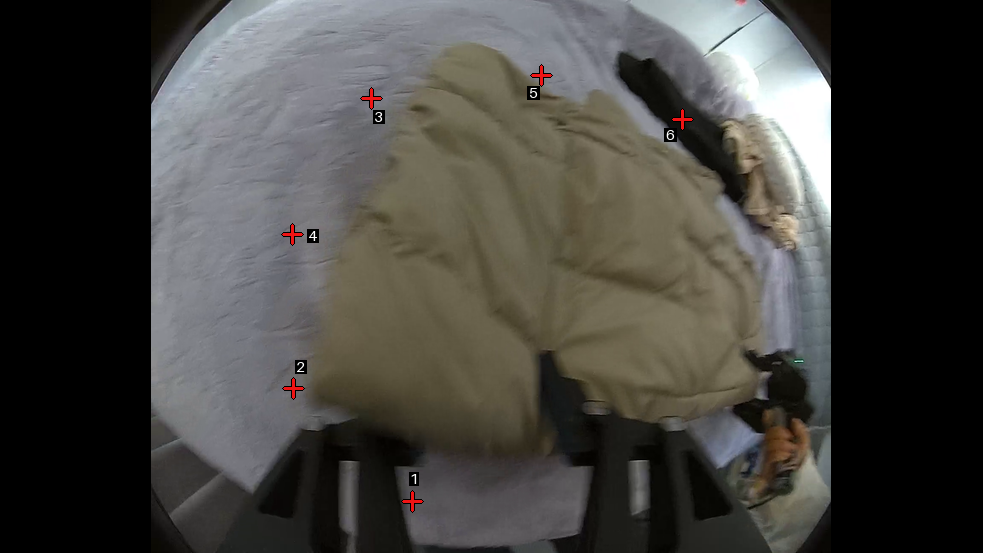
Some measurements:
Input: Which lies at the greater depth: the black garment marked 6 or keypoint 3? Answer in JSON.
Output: {"estimate": "black garment marked 6"}
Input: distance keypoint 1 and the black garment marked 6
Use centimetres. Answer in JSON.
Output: {"estimate_cm": 80.1}
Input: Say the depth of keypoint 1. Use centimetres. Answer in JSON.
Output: {"estimate_cm": 12.0}
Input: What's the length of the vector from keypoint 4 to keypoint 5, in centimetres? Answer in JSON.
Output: {"estimate_cm": 40.1}
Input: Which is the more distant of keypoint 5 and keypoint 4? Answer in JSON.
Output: {"estimate": "keypoint 5"}
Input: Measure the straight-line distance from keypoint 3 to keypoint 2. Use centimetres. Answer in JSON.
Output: {"estimate_cm": 23.2}
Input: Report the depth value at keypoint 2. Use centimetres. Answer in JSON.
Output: {"estimate_cm": 11.1}
